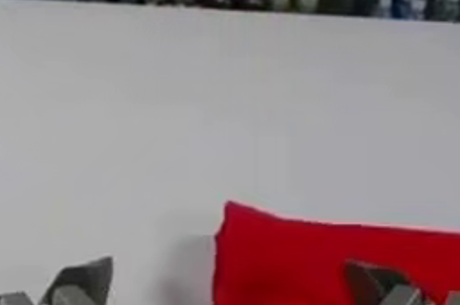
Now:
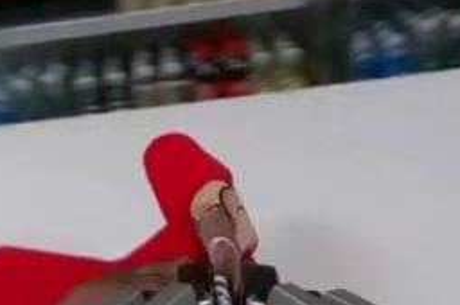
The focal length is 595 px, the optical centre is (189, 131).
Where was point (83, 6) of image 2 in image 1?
out of view
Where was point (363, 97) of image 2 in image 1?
[386, 35]
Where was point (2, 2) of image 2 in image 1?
out of view
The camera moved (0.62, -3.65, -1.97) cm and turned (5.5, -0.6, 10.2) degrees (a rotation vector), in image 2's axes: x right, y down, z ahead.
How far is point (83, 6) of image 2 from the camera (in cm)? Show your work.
In image 1: out of view, so can't triangulate
Estimated depth: about 138.2 cm
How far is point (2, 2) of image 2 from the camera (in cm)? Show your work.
In image 1: out of view, so can't triangulate
Estimated depth: about 137.4 cm
